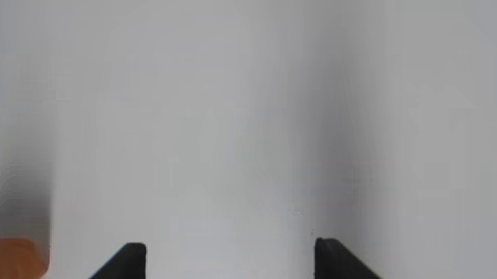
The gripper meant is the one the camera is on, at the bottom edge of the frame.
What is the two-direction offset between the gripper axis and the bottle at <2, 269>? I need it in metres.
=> It's 0.203 metres to the left and 0.151 metres down.
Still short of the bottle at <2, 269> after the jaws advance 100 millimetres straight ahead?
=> Yes
